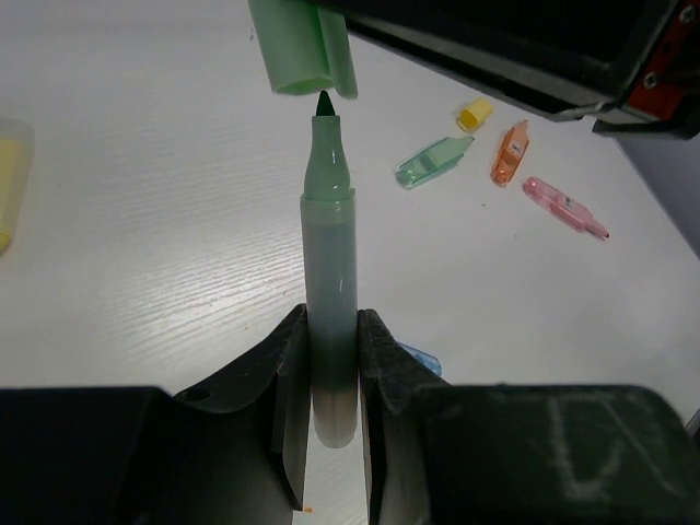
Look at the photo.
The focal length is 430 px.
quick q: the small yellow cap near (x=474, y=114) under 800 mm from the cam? Yes.
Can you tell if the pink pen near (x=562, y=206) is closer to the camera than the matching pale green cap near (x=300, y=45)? No.
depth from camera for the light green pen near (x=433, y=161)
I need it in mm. It's 398 mm away.
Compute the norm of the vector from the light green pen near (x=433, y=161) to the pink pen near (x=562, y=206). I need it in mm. My estimate is 165 mm.
